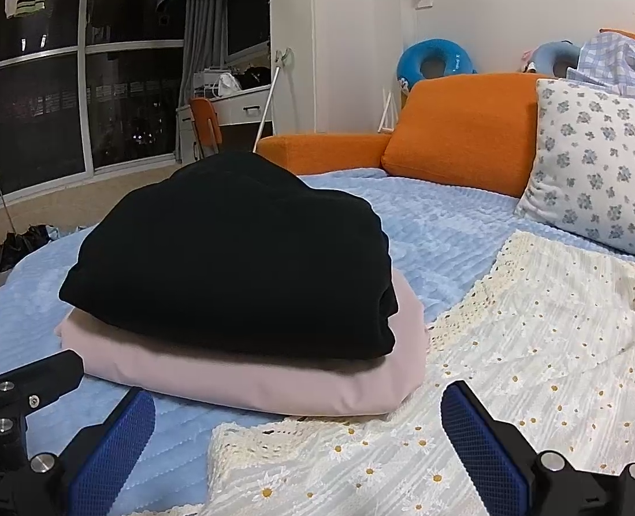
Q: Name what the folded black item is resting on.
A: a folded pale pink item
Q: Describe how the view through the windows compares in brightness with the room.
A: The windows look dark, while the room is lit.
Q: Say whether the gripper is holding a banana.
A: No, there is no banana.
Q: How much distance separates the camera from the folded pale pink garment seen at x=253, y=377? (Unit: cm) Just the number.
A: 23
